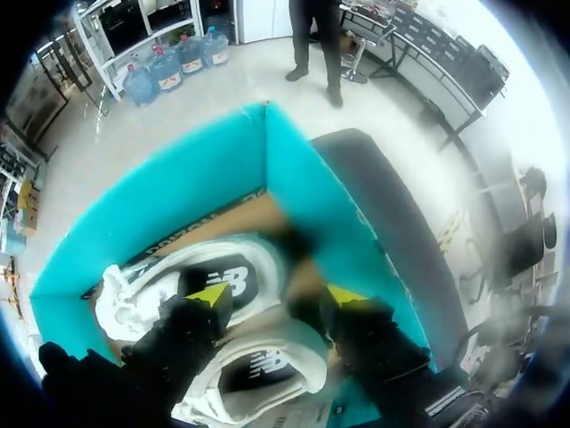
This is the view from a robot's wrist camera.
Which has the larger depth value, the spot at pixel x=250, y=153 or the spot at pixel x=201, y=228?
The spot at pixel x=201, y=228.
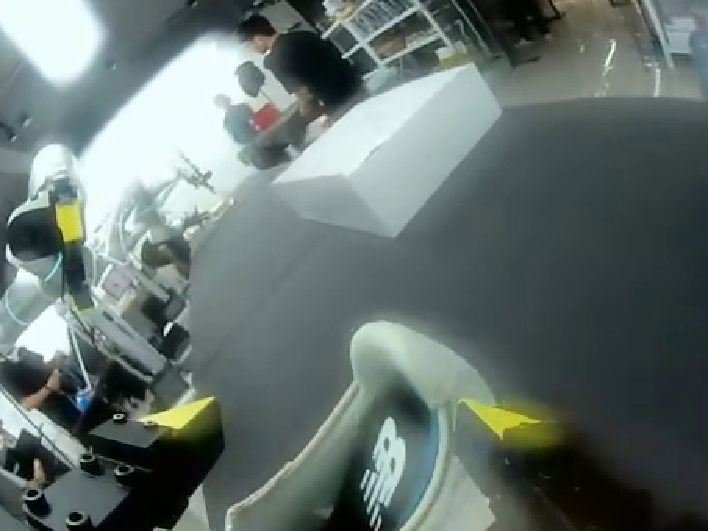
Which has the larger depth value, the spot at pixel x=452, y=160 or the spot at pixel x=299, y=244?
The spot at pixel x=299, y=244.
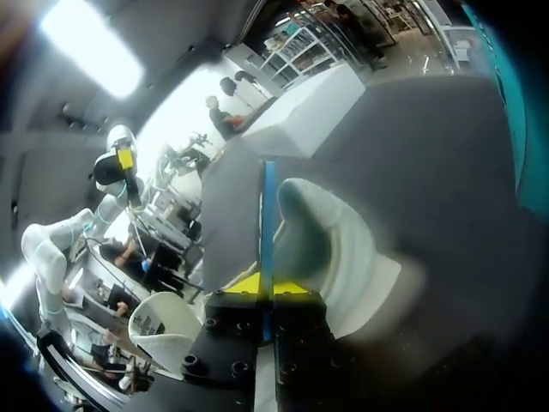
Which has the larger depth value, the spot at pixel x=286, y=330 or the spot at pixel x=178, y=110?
The spot at pixel x=178, y=110.
